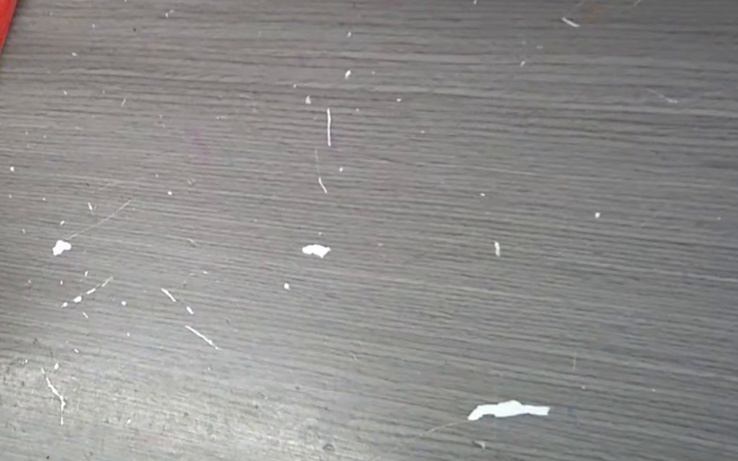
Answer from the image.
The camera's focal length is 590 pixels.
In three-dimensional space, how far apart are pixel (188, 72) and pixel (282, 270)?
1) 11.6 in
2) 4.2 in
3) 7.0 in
2
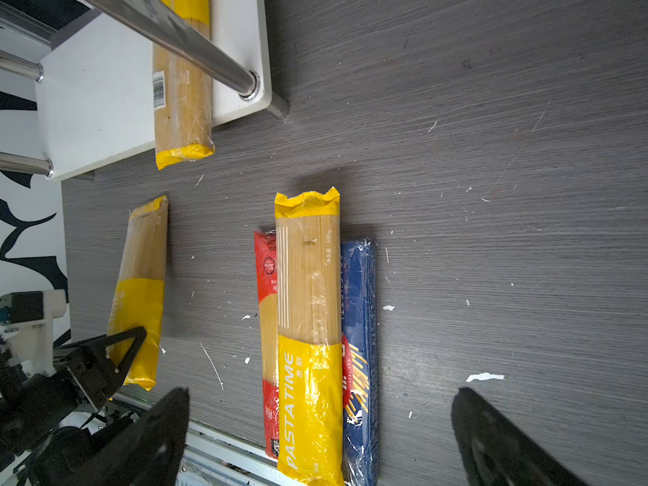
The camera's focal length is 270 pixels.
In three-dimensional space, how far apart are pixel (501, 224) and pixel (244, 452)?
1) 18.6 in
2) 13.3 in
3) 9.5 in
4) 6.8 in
1
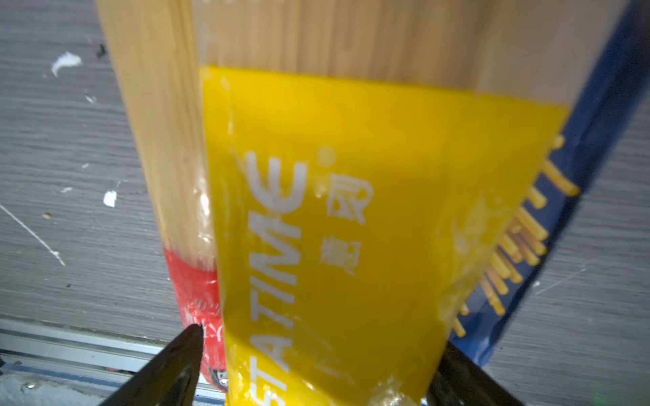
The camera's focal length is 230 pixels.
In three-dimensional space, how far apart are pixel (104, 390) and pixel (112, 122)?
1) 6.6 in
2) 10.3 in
2
